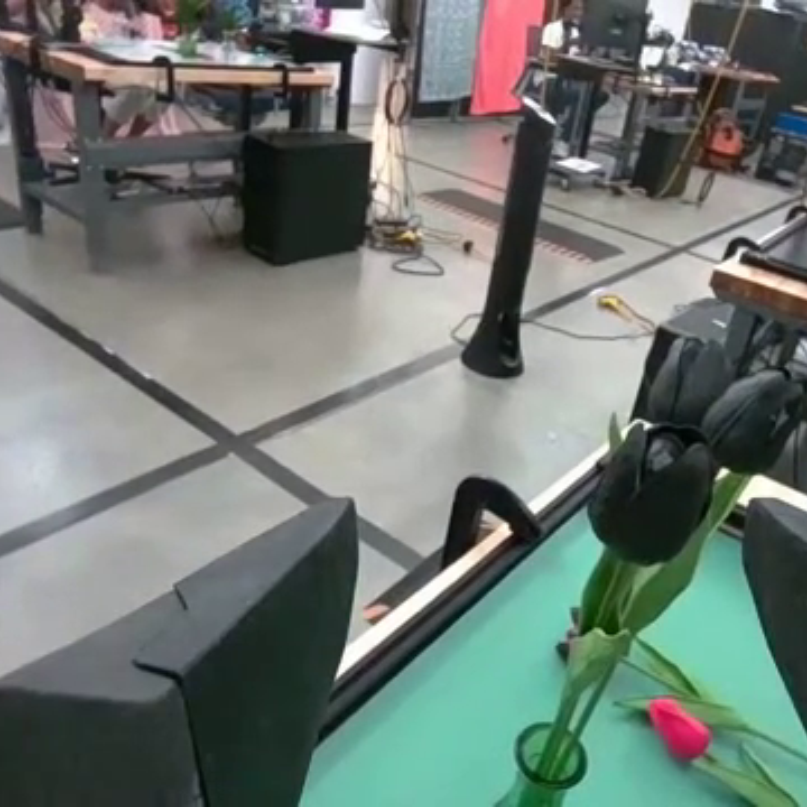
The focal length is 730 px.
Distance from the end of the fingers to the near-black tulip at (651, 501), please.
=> That's about 11.4 centimetres.
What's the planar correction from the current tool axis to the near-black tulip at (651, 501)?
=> Move the gripper 3.7 centimetres to the right and 4.5 centimetres down.
